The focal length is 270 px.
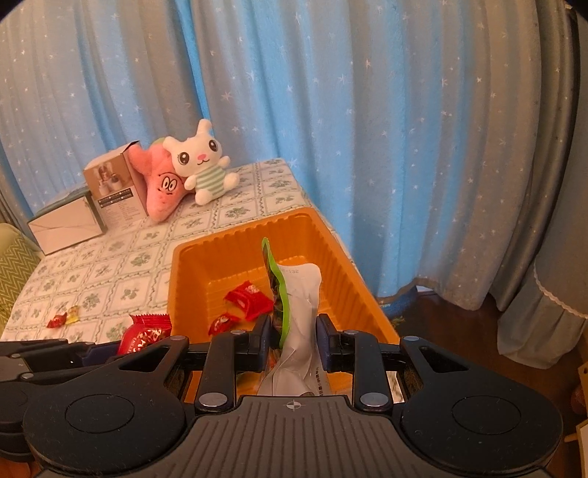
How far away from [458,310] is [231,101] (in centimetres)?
126.9

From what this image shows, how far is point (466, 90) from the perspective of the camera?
0.616 meters

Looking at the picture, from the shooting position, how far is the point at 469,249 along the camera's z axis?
3.102ft

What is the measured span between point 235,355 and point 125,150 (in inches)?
26.17

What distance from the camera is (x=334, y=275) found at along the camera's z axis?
1.051 ft

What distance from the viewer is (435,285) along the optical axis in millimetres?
1167

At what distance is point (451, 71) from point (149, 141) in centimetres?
99.4

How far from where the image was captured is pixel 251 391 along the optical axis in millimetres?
263

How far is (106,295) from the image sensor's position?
16.60 inches

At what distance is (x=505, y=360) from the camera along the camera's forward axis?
873mm

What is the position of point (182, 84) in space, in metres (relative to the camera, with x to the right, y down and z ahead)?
(-0.309, -0.473, 0.616)

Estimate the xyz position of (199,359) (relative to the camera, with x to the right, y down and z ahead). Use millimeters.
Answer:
(-31, 35, 85)

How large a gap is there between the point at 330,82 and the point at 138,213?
63.5cm

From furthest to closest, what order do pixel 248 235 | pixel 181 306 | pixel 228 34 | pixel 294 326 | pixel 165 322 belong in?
pixel 228 34, pixel 248 235, pixel 181 306, pixel 165 322, pixel 294 326

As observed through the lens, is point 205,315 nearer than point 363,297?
No

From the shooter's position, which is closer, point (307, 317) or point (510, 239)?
point (307, 317)

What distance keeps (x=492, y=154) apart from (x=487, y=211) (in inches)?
8.47

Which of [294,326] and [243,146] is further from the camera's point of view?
[243,146]

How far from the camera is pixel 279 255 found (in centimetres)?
41.7

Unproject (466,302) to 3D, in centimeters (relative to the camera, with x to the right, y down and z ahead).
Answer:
(80.2, 21.9, 107.8)

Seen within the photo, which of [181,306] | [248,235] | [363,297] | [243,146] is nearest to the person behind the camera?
[363,297]

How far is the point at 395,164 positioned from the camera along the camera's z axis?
778 mm

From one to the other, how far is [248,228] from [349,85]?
0.573 metres
